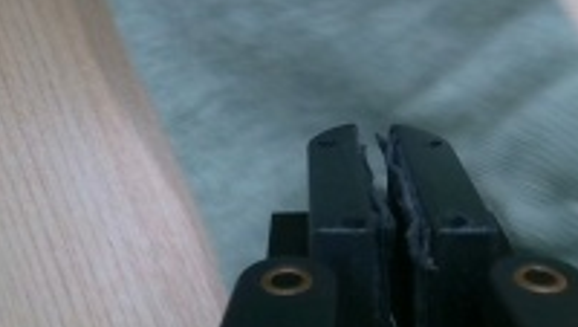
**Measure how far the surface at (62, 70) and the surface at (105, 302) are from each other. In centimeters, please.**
5.1 centimeters

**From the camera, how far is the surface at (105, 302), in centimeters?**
12.5 centimeters

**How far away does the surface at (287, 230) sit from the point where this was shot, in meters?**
0.080 meters

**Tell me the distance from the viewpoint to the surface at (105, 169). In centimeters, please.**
13.2 centimeters

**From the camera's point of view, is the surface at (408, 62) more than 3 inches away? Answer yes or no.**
Yes

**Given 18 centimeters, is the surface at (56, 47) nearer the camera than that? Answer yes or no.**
Yes

